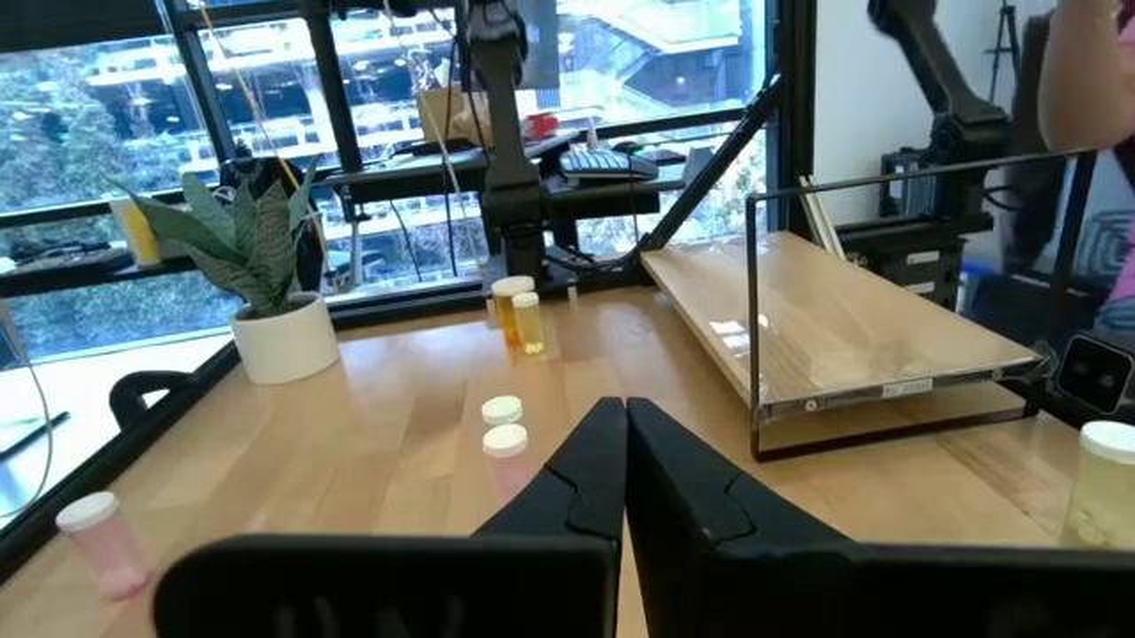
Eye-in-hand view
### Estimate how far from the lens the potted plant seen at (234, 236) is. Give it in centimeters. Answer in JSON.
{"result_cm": 56.5}

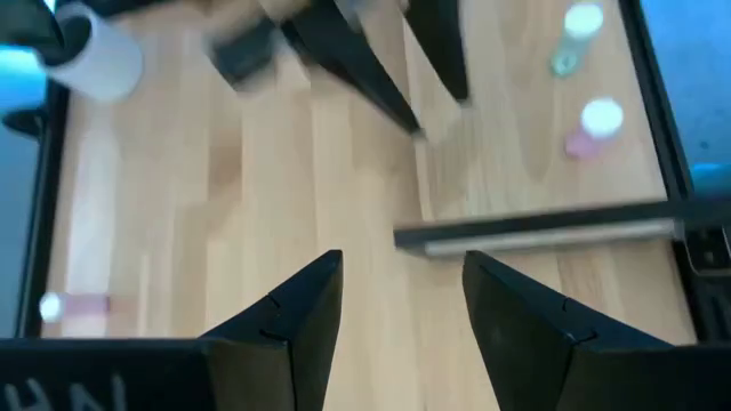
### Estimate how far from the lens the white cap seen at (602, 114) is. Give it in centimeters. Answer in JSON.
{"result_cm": 26.0}

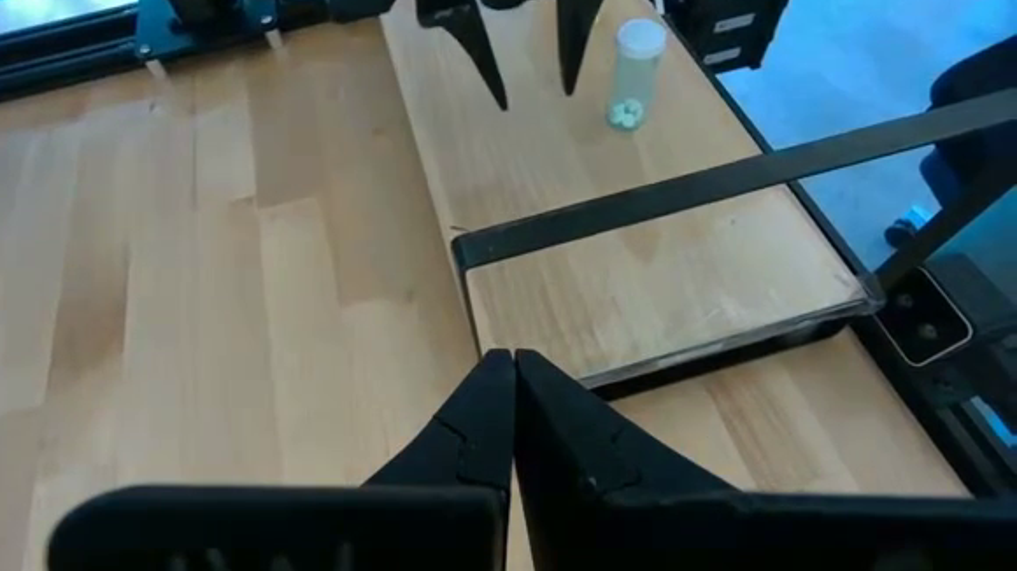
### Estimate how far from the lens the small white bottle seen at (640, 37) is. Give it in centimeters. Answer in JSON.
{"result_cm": 31.1}

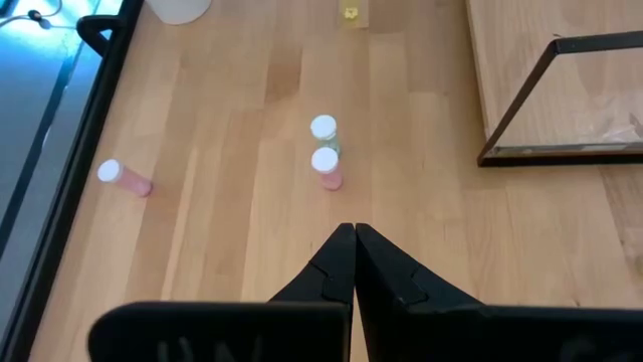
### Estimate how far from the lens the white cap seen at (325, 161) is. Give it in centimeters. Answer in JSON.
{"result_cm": 32.1}

